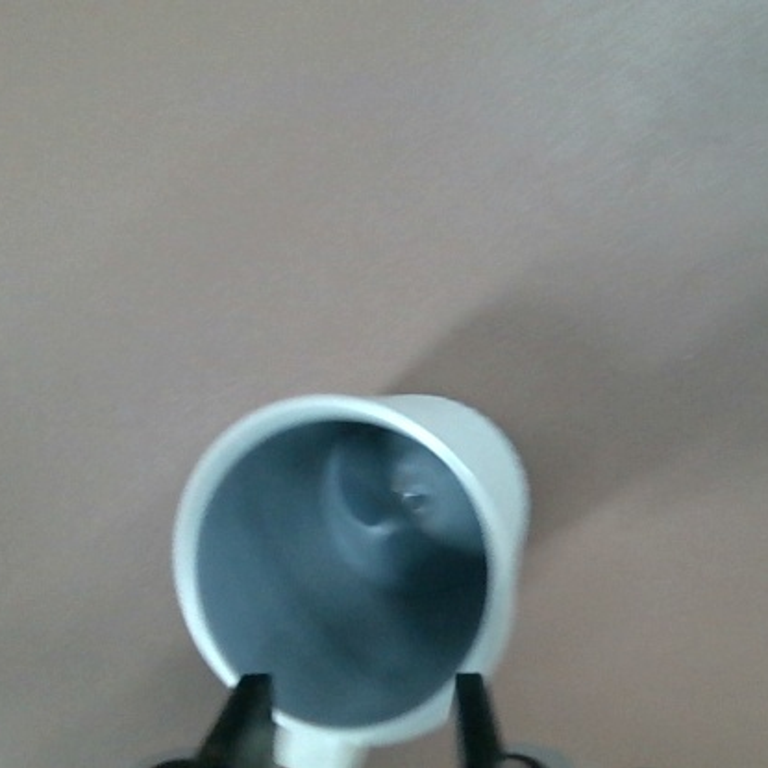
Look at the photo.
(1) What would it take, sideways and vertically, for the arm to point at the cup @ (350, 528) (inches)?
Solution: Move 0.3 inches to the left and 0.9 inches up to align with the cup @ (350, 528).
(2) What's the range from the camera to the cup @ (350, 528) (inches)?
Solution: It's about 9.4 inches away.
